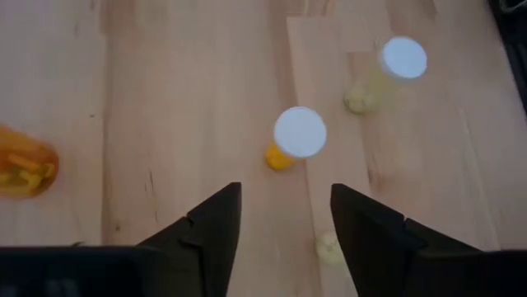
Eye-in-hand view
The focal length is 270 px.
Spin the picture half a turn in its own plane. Which side of the white cap located at (300, 133) is the orange bottle located at (28, 157) on then, right or left? right
After rotating the image a quarter turn to the right, would the white cap located at (300, 133) sit below or above the orange bottle located at (28, 157)? below
